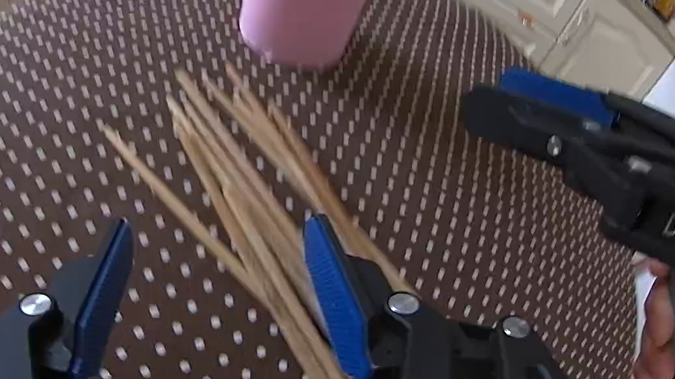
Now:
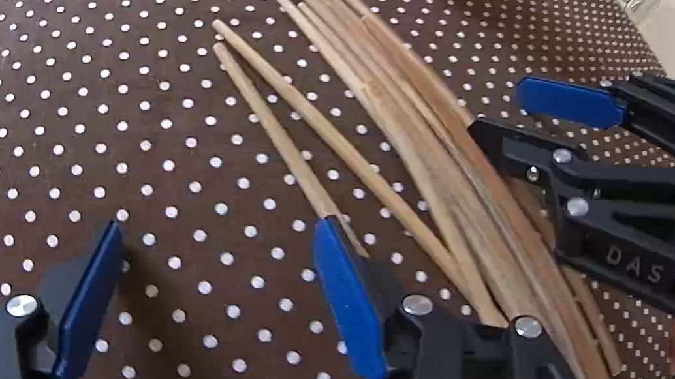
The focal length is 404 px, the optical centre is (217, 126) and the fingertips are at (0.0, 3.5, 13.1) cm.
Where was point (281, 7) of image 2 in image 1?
[169, 109]
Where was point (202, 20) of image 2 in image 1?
[104, 123]
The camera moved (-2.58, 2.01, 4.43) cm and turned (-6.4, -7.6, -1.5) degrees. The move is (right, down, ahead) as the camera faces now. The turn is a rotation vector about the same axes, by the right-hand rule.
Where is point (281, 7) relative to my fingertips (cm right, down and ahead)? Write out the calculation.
Match in image 1: (169, 109)
Lens distortion: small
Corrected for the turn = (169, 109) rotated by (6.4, 7.6, 1.5) degrees = (224, 63)
Shift in x = 224 - 281 = -57 px
Pixels from centre = 224 - 217 = 7 px
Depth = (focal length · move right - pixels from centre · move ahead) / shift = (404 · (-2.58) - 7 · 4.43) / (-57) = (-1042.32 - 31.01) / (-57) = -1073.33 / (-57) = 18.8 cm
Right of the camera ≈ 3.1 cm
Down from the camera ≈ -5.8 cm
Offset = (right, down, depth) - fingertips = (3.1, -5.8, 18.8) - (0.0, 3.5, 13.1) = (3.1, -9.3, 5.7) cm
Between the fingers? no
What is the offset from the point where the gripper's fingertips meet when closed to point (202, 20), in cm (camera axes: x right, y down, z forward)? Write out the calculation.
Match in image 1: (104, 123)
Lens distortion: small
Corrected for the turn = (104, 123) rotated by (6.4, 7.6, 1.5) degrees = (160, 76)
Shift in y = 76 - 20 = 56 px
Pixels from centre = 76 - 126 = -50 px
Depth = (focal length · move down - pixels from centre · move ahead) / shift = (404 · 2.01 - (-50) · 4.43) / 56 = (812.04 - (-221.5)) / 56 = 1033.54 / 56 = 18.5 cm
Right of the camera = (x - centre x) · depth / focal length = (202 - 217) · 18.5 / 404 = -0.7 cm
Down from the camera = (y - centre y) · depth / focal length = (20 - 126) · 18.5 / 404 = -4.9 cm
Offset = (right, down, depth) - fingertips = (-0.7, -4.9, 18.5) - (0.0, 3.5, 13.1) = (-0.7, -8.4, 5.4) cm
Between the fingers? no
